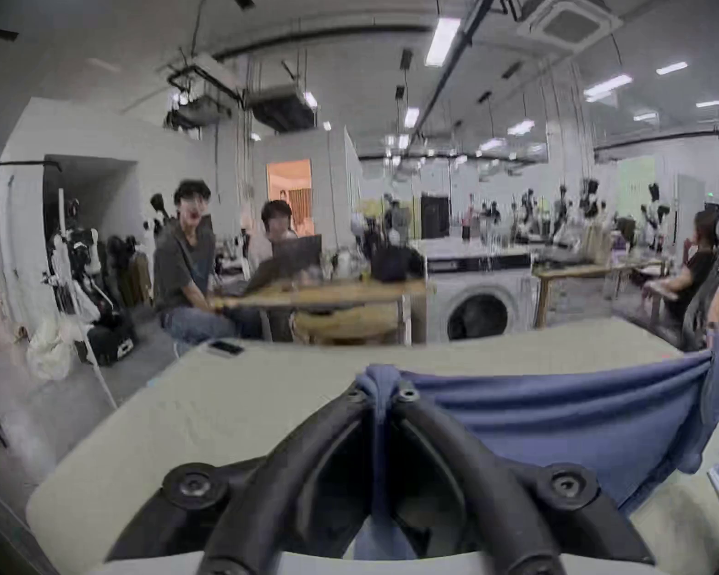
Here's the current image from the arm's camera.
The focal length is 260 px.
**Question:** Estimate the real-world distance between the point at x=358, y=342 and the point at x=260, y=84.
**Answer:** 640.7 cm

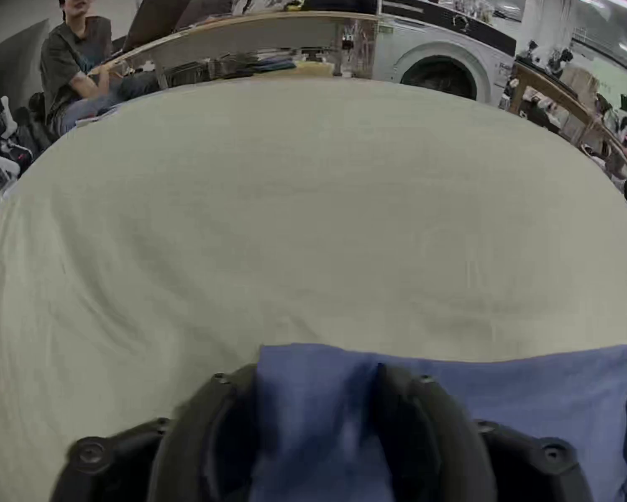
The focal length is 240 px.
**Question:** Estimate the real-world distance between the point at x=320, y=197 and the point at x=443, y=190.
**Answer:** 11.6 cm

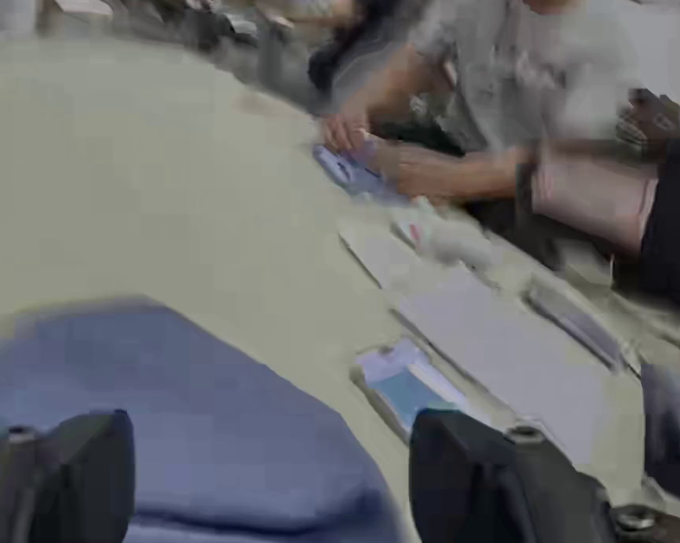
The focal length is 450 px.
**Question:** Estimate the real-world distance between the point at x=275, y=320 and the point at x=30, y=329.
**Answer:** 17.1 cm

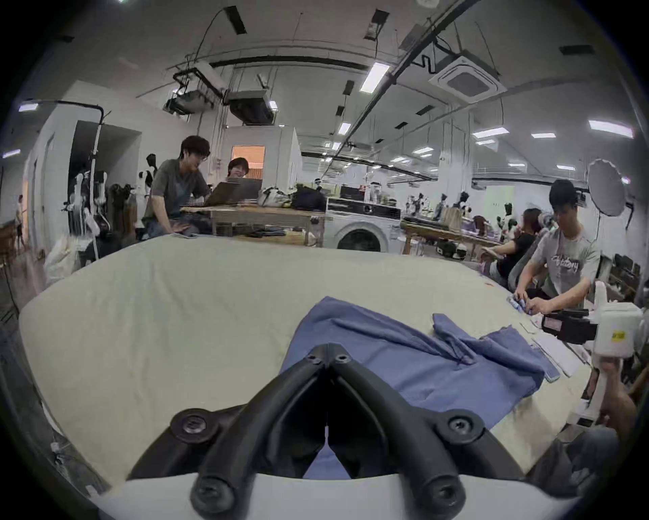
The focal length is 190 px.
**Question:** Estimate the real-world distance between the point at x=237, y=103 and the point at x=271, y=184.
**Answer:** 277.1 cm

